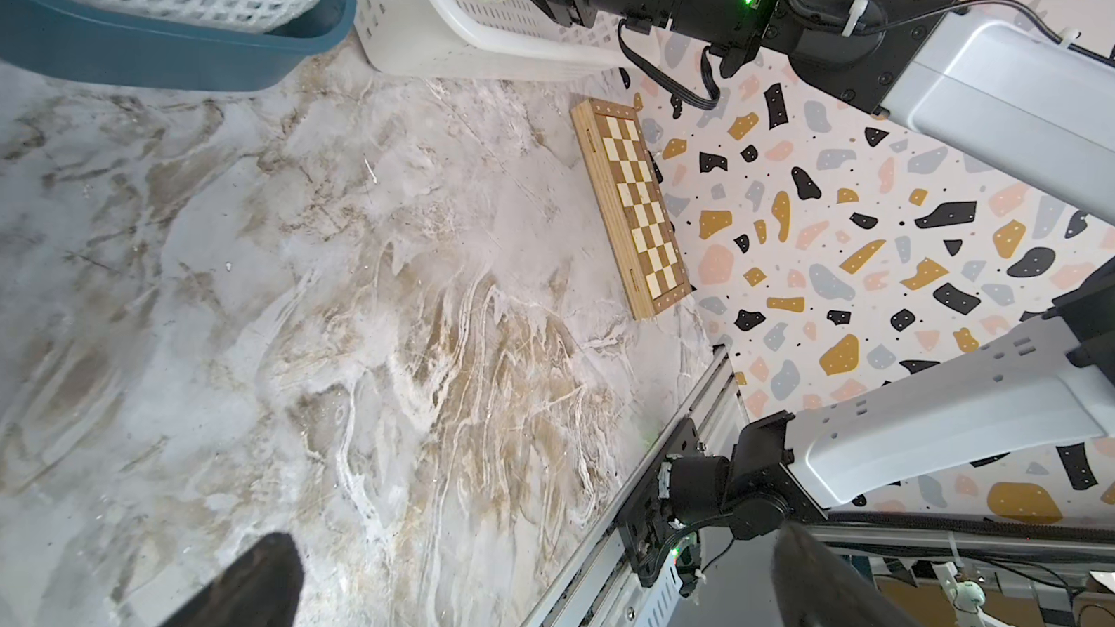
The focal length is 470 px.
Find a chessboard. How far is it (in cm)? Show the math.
Location: (622, 173)
Endpoints: (600, 101), (665, 309)
Span in the image = sqrt((665 - 600)**2 + (309 - 101)**2) = 218 px
Actual span ~ 23.4 cm
Distance = focal length * actual span / span in the image = 470 * 23.4 / 218 = 50.4 cm
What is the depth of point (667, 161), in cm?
73.3
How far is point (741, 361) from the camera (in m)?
0.737
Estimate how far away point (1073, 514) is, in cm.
58.8
